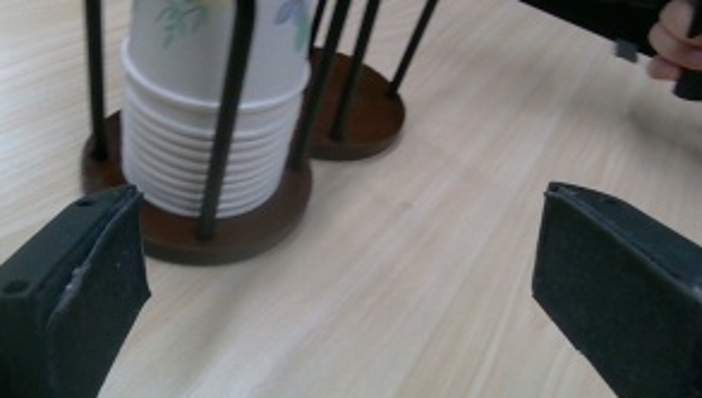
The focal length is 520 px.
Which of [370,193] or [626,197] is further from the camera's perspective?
[626,197]

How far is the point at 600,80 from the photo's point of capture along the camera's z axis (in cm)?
46.4

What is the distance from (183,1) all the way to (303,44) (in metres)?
0.049

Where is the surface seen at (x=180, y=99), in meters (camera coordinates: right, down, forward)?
(-0.058, -0.034, 0.172)

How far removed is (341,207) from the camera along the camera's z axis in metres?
0.259

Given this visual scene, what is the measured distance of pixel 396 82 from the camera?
31.9 centimetres

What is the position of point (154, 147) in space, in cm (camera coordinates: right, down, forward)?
(-7.3, -1.9, 18.5)

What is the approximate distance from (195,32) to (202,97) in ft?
0.075

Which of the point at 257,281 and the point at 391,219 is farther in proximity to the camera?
the point at 391,219

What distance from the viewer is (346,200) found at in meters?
0.264

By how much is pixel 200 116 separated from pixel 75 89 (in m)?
0.134

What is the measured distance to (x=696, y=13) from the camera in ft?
1.028

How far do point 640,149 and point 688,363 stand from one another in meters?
0.361

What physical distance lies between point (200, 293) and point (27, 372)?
0.141 metres

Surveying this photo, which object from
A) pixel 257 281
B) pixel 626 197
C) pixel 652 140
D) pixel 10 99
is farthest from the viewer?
pixel 652 140

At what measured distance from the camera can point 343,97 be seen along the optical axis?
26.1cm

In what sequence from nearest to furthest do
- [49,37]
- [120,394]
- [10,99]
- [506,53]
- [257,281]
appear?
[120,394], [257,281], [10,99], [49,37], [506,53]

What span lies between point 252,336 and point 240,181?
60 millimetres

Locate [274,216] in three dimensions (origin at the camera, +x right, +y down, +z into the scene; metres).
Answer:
(-0.034, 0.008, 0.226)

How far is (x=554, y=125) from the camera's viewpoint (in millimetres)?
383

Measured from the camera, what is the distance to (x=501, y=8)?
538 mm

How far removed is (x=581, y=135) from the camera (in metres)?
0.381

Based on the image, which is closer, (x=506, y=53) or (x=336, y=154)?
(x=336, y=154)
